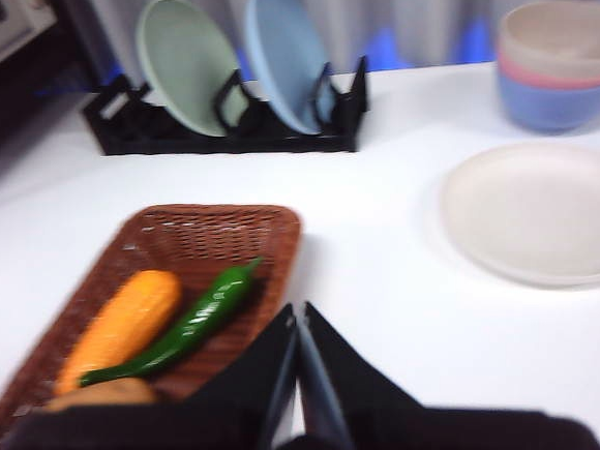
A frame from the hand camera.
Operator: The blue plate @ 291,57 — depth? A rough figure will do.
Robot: I'd say 25 inches.
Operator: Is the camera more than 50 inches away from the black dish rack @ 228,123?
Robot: no
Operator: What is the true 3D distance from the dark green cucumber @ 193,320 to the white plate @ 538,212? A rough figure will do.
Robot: About 14 inches apart.
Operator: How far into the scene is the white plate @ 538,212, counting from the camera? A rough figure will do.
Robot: The camera is 19 inches from the white plate @ 538,212.
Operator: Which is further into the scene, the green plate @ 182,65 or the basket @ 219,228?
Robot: The farther one is the green plate.
